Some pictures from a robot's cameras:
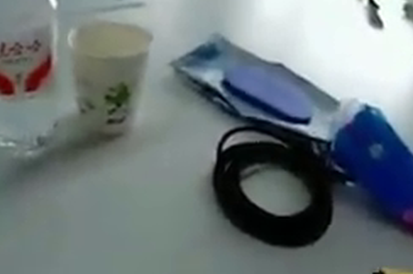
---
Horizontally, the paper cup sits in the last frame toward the left.
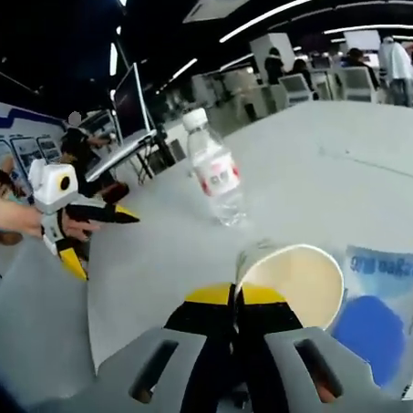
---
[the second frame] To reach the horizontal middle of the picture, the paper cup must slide left.
